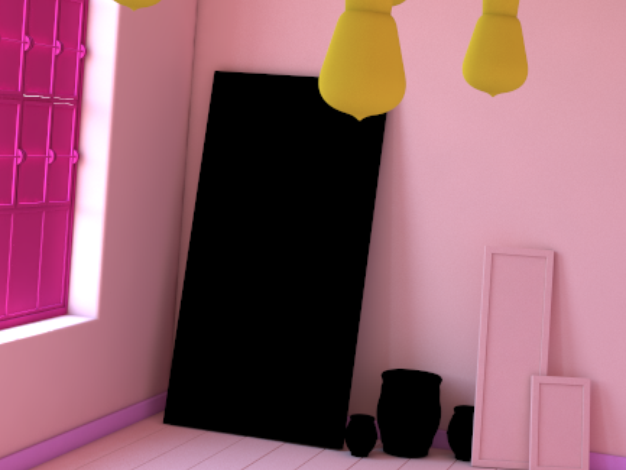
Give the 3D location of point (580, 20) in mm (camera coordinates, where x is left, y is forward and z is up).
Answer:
(-1569, 7428, 1255)

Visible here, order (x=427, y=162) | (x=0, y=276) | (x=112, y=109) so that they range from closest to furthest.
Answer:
(x=0, y=276) < (x=112, y=109) < (x=427, y=162)

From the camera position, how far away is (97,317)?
7400 mm

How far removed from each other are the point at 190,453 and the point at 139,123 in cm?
194

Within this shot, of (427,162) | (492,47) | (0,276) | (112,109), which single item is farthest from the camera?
(427,162)

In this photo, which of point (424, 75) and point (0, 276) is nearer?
point (0, 276)

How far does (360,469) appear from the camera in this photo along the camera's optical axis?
7.25 meters

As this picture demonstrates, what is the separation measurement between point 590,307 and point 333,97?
20.6ft

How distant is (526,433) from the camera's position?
749 cm

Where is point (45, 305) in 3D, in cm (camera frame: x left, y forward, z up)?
(149, 726, -39)

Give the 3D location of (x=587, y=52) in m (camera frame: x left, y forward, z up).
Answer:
(-1.61, 7.43, 1.07)

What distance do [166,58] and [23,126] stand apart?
1337 mm

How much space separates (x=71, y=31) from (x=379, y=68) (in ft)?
19.7

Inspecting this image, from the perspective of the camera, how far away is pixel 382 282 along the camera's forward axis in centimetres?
792

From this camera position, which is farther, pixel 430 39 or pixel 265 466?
pixel 430 39

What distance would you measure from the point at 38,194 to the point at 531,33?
2993mm

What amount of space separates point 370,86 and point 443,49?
6385mm

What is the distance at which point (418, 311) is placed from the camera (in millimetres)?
7854

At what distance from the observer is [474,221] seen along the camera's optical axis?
771 centimetres

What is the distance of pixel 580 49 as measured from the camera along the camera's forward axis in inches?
293

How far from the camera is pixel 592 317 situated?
24.7 feet

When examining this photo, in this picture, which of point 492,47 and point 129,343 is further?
point 129,343

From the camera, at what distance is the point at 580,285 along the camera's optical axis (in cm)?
753
